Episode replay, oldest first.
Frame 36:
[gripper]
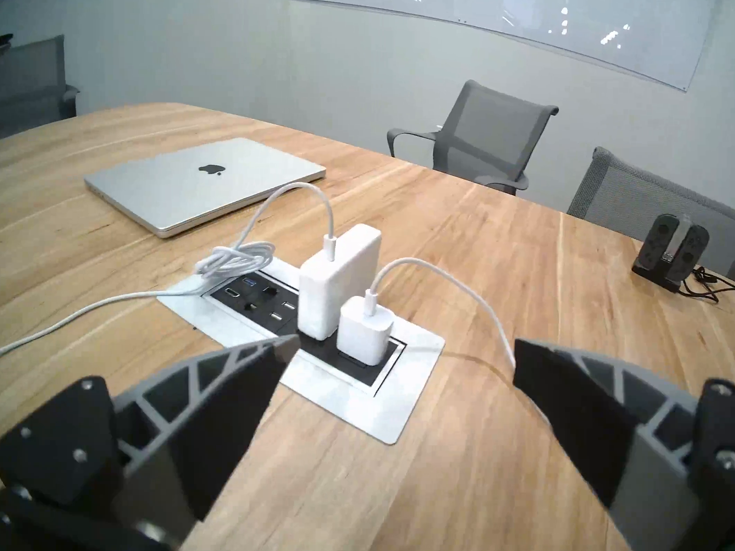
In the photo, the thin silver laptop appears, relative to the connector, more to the left.
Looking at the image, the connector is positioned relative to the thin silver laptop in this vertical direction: down.
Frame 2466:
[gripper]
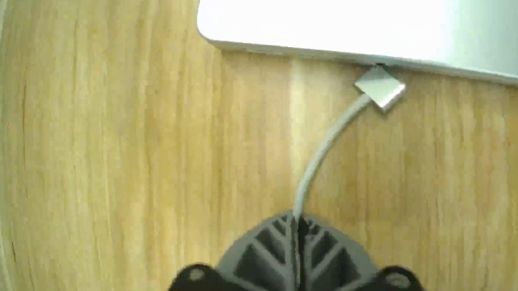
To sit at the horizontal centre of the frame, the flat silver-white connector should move left.
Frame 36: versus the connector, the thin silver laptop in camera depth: farther
